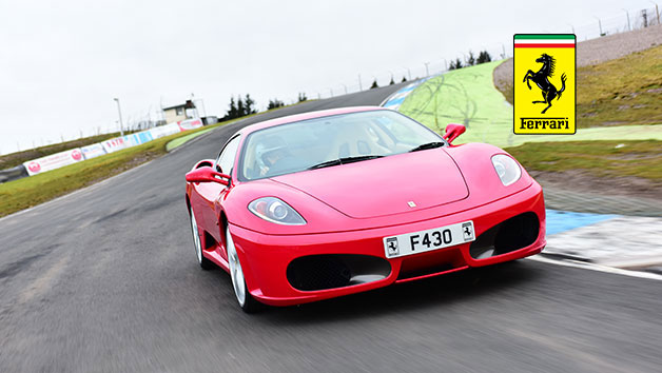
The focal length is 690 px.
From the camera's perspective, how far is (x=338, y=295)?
143 inches

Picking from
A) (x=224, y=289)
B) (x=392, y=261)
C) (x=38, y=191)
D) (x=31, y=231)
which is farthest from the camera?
(x=38, y=191)

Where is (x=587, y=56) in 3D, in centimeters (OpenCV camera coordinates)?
(977, -496, 2638)

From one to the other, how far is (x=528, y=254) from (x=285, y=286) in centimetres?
139

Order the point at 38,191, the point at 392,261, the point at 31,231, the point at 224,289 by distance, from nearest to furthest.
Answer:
the point at 392,261 → the point at 224,289 → the point at 31,231 → the point at 38,191

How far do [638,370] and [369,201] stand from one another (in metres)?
1.66

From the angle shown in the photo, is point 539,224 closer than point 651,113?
Yes

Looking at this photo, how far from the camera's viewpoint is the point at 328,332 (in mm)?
3521

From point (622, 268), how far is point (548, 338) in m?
1.42

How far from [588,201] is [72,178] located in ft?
73.6

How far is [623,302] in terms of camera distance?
11.0ft

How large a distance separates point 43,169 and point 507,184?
1363 inches

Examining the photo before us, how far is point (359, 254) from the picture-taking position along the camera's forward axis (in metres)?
3.54

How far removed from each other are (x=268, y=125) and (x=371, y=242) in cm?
207

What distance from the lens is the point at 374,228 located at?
3561 millimetres

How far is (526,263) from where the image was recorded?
4.47 meters

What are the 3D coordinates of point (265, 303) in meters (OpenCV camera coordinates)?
(-0.37, 0.67, 3.93)

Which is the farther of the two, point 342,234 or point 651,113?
point 651,113

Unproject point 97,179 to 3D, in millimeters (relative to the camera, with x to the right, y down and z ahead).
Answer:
(-7834, -230, 23250)

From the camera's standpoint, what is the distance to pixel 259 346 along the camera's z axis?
345cm

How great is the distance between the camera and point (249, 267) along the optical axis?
3.83m

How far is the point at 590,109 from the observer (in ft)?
53.6

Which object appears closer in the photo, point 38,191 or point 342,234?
point 342,234
